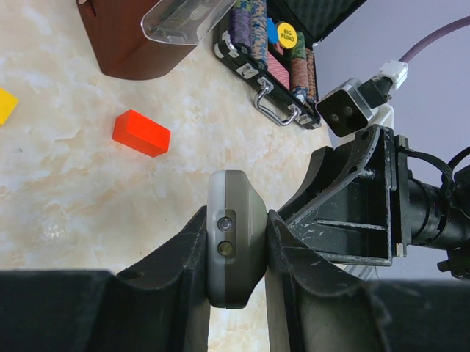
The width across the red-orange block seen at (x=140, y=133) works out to 33 mm.
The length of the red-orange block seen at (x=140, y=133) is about 55 mm.
